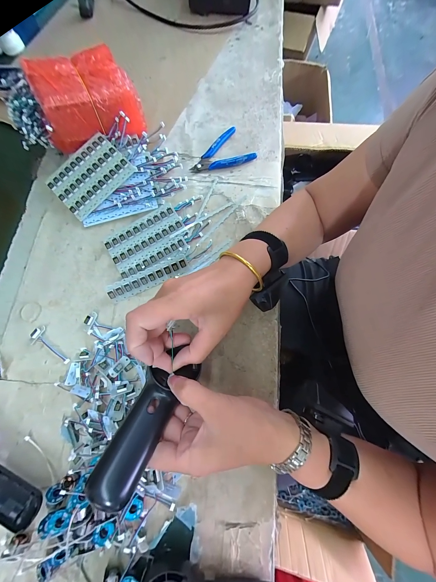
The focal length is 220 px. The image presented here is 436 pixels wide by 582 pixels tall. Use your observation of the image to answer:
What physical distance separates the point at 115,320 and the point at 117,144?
32.3 cm

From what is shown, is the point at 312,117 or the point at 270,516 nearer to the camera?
the point at 270,516

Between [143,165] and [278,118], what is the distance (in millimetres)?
284

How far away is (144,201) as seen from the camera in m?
0.373

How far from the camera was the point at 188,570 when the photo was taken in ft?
0.827

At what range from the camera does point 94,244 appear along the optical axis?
0.369 m

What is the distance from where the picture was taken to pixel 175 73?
0.532 m

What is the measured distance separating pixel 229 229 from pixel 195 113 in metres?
0.268

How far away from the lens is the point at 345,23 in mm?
1512

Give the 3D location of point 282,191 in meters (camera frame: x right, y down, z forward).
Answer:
(0.116, -0.180, 0.400)

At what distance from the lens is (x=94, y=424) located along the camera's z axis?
0.932ft

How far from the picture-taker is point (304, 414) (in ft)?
0.842

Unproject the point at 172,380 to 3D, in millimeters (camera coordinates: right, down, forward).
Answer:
(-47, 91, 225)

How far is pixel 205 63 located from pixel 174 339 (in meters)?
0.676

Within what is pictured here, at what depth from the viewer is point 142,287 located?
0.341m

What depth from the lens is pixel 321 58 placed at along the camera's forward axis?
4.969ft

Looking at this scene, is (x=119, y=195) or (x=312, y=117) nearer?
(x=119, y=195)

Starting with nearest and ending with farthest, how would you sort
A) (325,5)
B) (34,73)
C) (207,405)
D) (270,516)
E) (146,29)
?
1. (207,405)
2. (270,516)
3. (34,73)
4. (146,29)
5. (325,5)

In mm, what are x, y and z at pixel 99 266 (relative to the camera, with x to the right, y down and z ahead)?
(-192, -39, 358)

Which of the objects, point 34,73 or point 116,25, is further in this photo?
point 116,25

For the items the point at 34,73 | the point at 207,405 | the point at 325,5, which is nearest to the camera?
the point at 207,405

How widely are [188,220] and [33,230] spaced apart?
26.7 cm

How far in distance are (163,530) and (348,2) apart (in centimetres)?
278.5
